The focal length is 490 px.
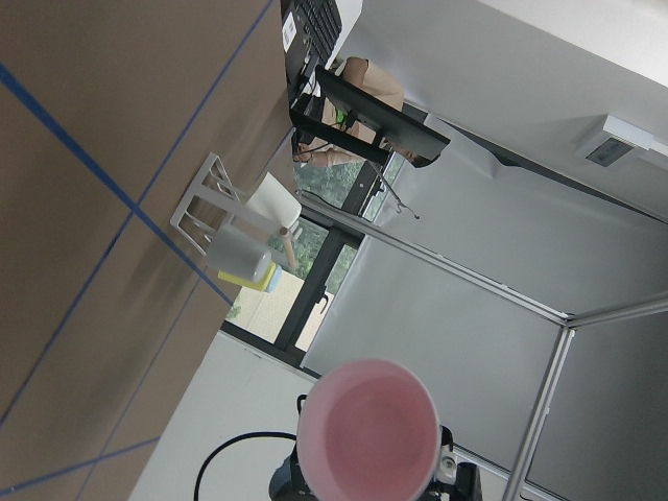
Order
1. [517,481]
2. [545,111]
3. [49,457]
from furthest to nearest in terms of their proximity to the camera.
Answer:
[545,111] → [517,481] → [49,457]

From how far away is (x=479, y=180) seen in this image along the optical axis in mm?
2976

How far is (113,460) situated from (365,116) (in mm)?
936

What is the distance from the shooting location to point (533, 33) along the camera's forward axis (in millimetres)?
2143

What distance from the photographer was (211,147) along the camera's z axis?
77.7 centimetres

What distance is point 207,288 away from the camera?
109.6 cm

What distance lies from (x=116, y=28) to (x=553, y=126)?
2623mm

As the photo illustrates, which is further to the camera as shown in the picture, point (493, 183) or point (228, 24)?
point (493, 183)

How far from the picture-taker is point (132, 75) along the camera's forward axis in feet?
1.658

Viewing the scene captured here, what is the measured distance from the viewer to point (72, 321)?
2.019 ft

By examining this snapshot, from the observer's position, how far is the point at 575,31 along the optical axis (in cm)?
210.4

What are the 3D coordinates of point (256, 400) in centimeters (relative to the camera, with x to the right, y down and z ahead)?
(-37.6, 70.7, 233.3)

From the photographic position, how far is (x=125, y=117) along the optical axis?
528mm

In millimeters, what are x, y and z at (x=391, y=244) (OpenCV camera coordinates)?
(173, -26, 1459)

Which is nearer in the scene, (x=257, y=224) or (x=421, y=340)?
(x=257, y=224)

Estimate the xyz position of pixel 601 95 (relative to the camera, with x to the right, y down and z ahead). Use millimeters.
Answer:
(1257, -743, 2278)

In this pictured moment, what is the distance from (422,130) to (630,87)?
1712 millimetres

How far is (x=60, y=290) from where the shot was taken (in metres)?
0.560

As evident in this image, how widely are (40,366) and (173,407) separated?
75.3 centimetres

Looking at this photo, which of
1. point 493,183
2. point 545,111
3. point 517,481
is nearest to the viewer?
point 517,481

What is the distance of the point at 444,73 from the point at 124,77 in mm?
2417

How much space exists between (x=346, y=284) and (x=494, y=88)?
132.4cm

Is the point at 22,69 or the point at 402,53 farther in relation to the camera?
the point at 402,53
